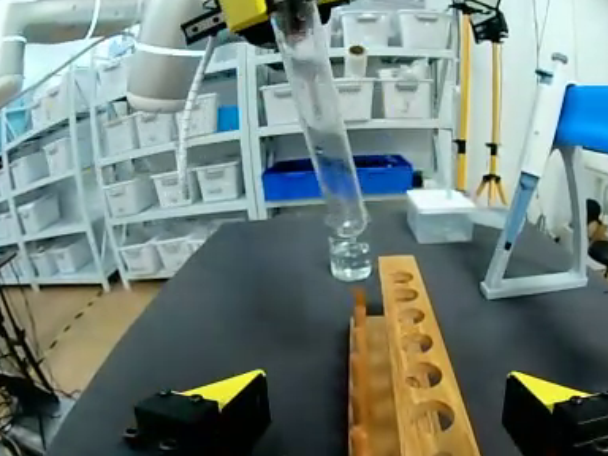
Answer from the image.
How much larger is the depth of the pipette at <528, 192> than that of the surface at <429, 437>?
1: 0.106 m 2: 0.064 m 3: 0.291 m 4: 0.175 m
=> 4: 0.175 m
What's the distance from my viewpoint to the surface at <195, 24>?
1: 0.189 m 2: 0.127 m
=> 1: 0.189 m
Would you say the surface at <117, 364> is behind the surface at <369, 151>, depth-wise, from the camera's view?
1: Yes 2: No
=> 2: No
how much farther is the surface at <523, 30> compared to the surface at <358, 320>
1: 1.562 m 2: 0.816 m 3: 2.991 m 4: 0.426 m
=> 1: 1.562 m
How far is the surface at <521, 132> from me, looking through this camera?
1: 2.057 m 2: 0.943 m 3: 4.487 m
=> 1: 2.057 m
From the pipette at <528, 192>, how far is the surface at <117, 364>?
1: 0.507 m 2: 0.098 m 3: 0.293 m 4: 0.170 m
=> 1: 0.507 m
